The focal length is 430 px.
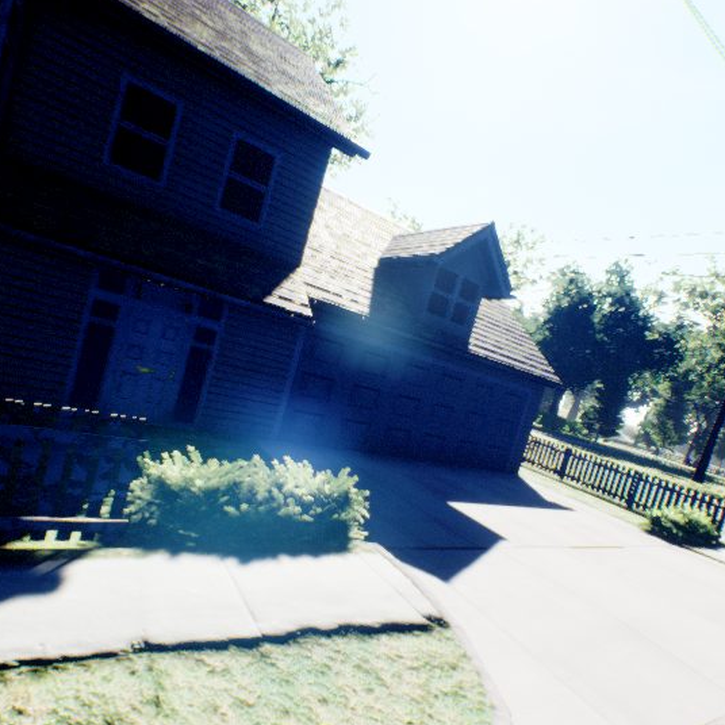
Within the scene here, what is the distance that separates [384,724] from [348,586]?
163 centimetres

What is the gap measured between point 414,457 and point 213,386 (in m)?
6.38

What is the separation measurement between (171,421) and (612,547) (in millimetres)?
9661

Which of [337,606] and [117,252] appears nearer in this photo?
[337,606]

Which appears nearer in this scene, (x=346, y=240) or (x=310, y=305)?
(x=310, y=305)

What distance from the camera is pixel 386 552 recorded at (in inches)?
217

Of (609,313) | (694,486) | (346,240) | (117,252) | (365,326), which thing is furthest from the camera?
(609,313)

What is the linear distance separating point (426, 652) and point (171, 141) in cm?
888

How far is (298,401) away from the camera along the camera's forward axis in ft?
33.9

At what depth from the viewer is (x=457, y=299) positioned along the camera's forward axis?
12876mm

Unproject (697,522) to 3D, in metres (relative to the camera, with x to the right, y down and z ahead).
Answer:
(9.12, 4.42, 12.24)

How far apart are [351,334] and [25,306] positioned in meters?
6.61

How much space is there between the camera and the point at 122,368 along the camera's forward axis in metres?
8.12

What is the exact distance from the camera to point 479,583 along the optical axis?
18.0ft

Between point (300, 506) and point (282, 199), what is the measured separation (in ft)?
22.2

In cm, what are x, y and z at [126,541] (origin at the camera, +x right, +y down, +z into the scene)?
(-238, 181, 414)

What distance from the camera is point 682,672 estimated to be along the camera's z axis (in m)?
4.79

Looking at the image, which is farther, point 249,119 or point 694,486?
point 694,486

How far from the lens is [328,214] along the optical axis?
45.2ft

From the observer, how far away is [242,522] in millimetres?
4726

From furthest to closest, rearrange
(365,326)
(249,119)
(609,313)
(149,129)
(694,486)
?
(609,313) > (694,486) > (365,326) > (249,119) > (149,129)

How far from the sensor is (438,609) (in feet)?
14.6

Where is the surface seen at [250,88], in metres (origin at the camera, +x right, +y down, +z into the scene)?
(-2.13, -5.15, 8.30)
